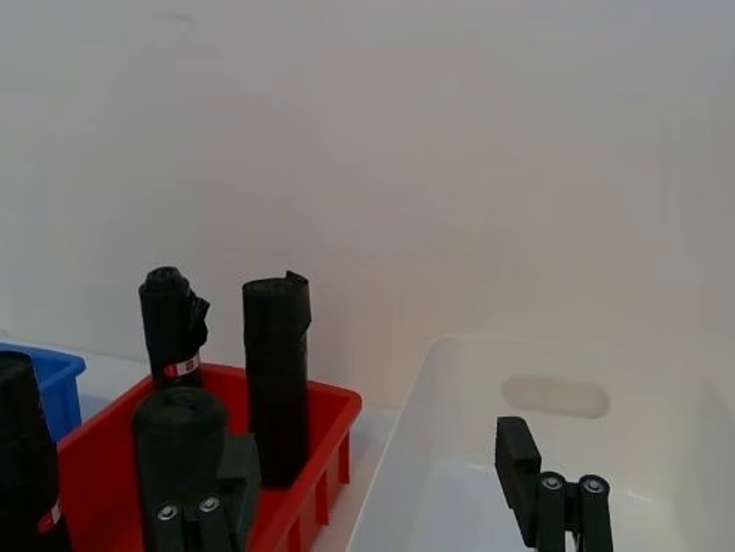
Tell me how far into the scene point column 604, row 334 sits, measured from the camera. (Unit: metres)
0.495
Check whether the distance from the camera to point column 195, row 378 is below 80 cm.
Yes.
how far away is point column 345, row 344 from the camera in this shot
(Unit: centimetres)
57.3
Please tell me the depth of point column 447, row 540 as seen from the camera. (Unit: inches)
16.4
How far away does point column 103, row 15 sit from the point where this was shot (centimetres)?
53.0
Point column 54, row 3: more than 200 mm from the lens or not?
Yes.
